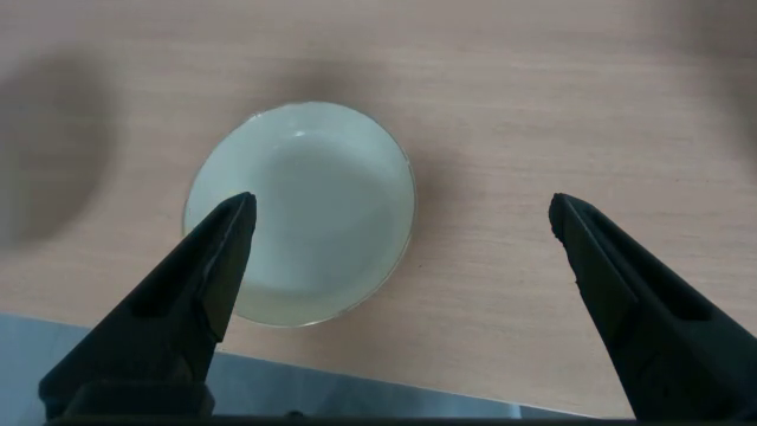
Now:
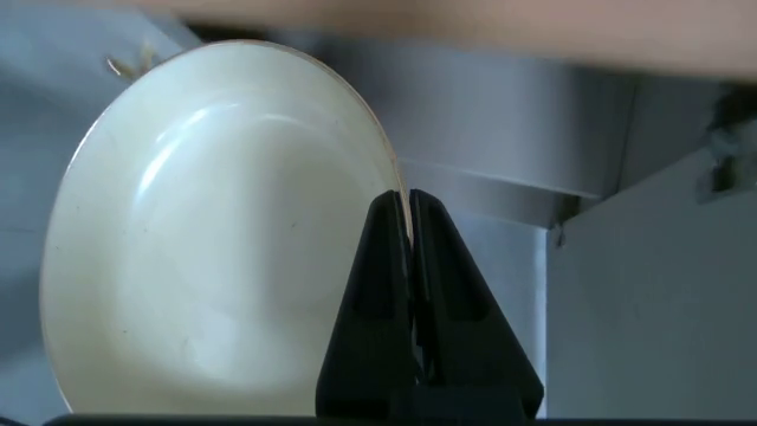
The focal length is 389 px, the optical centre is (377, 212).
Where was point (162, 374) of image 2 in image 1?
out of view
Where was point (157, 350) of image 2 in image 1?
out of view
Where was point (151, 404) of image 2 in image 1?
out of view
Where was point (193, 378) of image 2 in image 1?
out of view
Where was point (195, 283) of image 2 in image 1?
out of view
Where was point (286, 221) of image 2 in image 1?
out of view
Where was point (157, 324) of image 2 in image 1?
out of view
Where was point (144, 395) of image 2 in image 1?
out of view
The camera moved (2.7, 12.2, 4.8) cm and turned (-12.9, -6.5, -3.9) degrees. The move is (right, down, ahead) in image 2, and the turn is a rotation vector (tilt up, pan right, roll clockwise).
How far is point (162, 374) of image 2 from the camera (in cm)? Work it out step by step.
Same point in image 1: out of view, so can't triangulate
Depth ≈ 15.2 cm
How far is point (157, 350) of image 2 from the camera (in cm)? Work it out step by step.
Same point in image 1: out of view, so can't triangulate
Depth ≈ 15.6 cm
